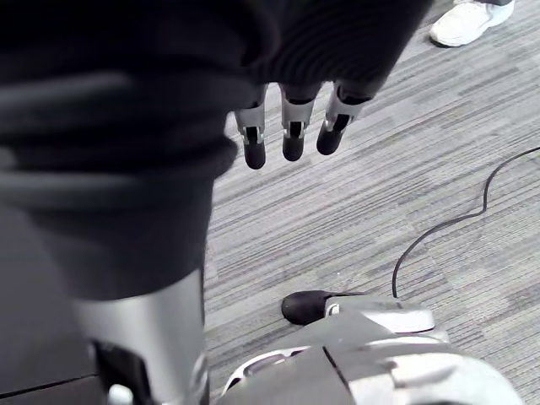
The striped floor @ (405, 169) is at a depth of 63.0 cm.
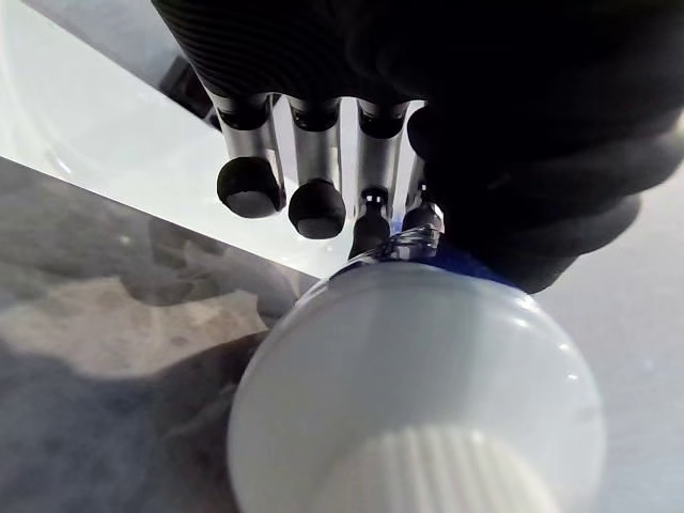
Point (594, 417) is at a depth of 6.2 cm.
